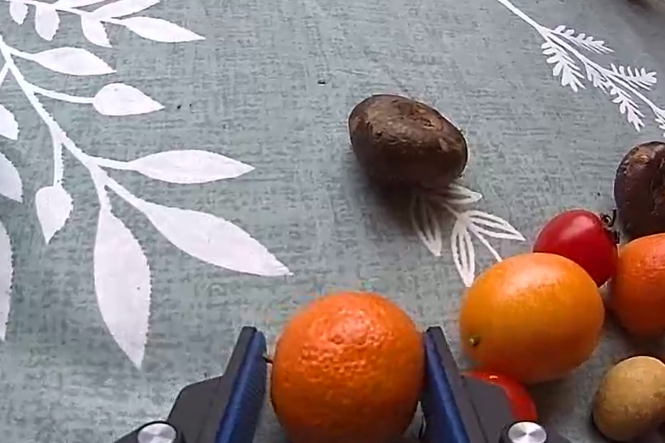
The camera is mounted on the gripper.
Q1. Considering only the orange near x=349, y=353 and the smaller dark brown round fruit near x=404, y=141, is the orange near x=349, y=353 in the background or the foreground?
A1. The foreground.

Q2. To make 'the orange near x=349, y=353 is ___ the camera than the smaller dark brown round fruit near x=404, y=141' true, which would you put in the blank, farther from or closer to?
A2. Closer to.

